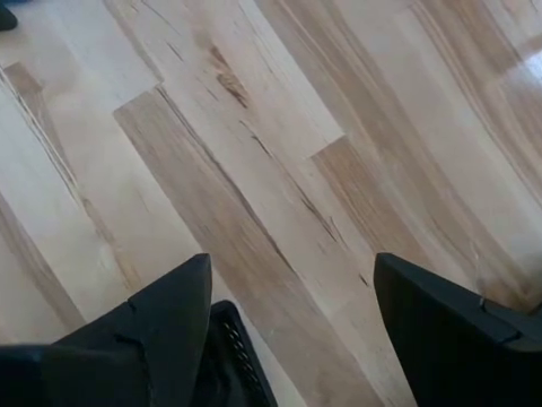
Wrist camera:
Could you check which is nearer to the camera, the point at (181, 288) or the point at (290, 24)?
the point at (181, 288)

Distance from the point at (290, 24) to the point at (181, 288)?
about 252 mm

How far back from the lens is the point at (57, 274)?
about 236 mm

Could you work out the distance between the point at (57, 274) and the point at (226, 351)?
about 122 mm

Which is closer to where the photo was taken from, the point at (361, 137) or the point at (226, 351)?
the point at (226, 351)

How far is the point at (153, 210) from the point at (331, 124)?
about 143 mm

